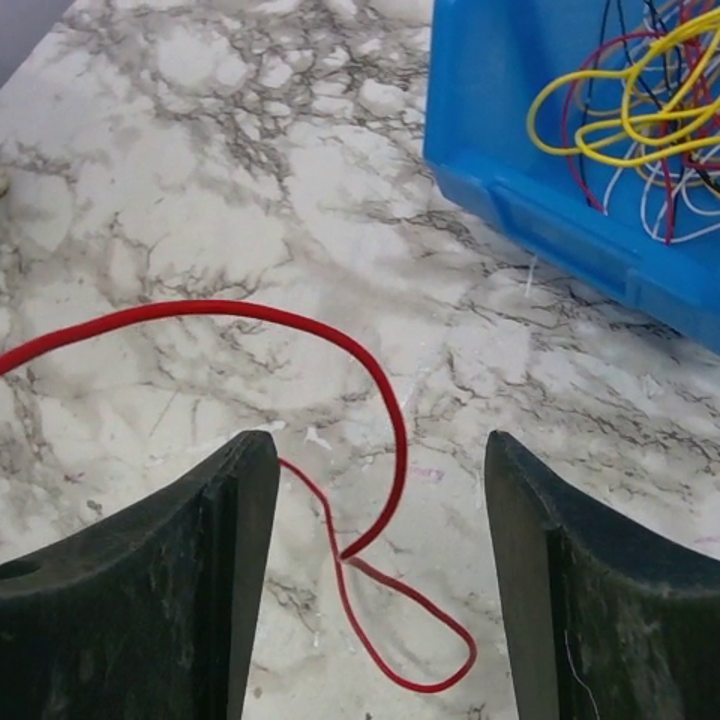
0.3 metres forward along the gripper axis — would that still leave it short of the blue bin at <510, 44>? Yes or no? no
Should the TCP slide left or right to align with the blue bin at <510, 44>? To grasp the blue bin at <510, 44>, the jaws have to slide right.
